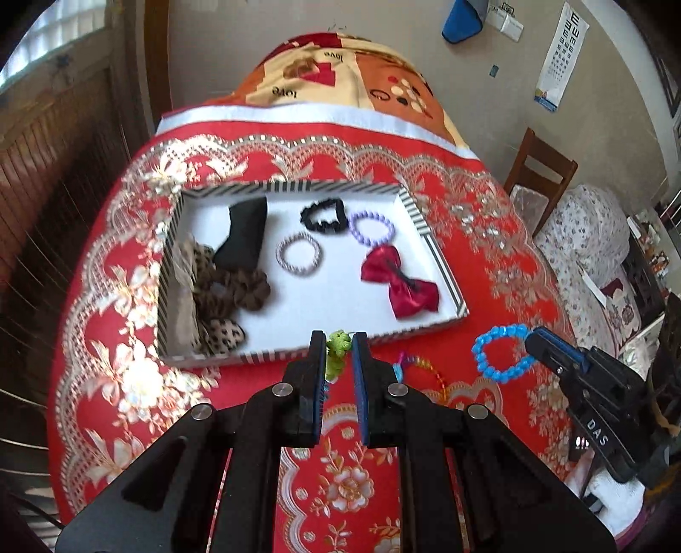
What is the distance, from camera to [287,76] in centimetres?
42.3

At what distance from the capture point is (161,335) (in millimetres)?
195

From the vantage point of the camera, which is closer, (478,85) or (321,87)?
(321,87)

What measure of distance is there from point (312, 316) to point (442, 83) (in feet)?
2.728

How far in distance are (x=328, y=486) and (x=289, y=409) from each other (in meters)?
0.186

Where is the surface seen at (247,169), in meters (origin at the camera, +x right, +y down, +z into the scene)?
(-0.141, -0.172, 0.371)

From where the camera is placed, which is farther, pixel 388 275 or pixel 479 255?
pixel 479 255

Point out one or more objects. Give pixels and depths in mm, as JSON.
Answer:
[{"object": "patterned blanket", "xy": [341, 72], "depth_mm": 457}, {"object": "striped tray", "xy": [294, 186], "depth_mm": 341}, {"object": "red-and-gold floral tablecloth", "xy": [490, 264], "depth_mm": 387}]

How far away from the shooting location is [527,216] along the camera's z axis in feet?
2.956

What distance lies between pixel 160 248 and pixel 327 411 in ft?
0.905

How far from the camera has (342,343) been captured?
0.405ft

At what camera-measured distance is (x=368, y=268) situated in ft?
1.018

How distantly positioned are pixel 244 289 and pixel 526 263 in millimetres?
497

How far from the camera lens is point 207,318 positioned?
0.231 meters

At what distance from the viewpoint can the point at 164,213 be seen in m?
0.308

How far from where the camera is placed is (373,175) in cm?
43.1

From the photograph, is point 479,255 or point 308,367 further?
point 479,255

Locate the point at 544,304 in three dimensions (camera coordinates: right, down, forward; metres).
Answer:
(0.383, 0.047, 0.373)
